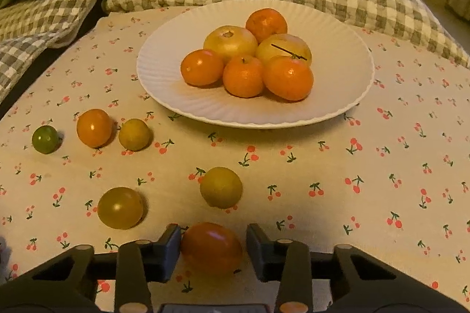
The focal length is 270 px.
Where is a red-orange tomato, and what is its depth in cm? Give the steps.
Location: (211, 247)
Endpoints: (212, 222), (212, 275)
Size in pixels = 275 - 222 = 53 px
Real size ~ 2.8 cm
Distance from the camera = focal length * real size / size in pixels = 270 * 2.8 / 53 = 14.3 cm
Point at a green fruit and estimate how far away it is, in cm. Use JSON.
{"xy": [46, 138], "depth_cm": 21.9}
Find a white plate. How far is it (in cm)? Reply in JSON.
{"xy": [163, 64], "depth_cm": 23.1}
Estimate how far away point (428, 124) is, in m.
0.210
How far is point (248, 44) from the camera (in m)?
0.221
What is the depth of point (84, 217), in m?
0.189
